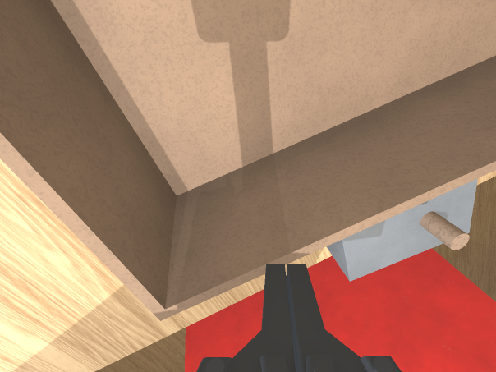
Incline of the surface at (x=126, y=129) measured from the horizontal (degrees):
90°
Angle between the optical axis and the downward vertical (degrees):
29°
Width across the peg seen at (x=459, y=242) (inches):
0.5 inches
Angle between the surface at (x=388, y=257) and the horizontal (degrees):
0°
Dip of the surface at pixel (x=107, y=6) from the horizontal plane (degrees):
0°
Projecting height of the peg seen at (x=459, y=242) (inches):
0.9 inches
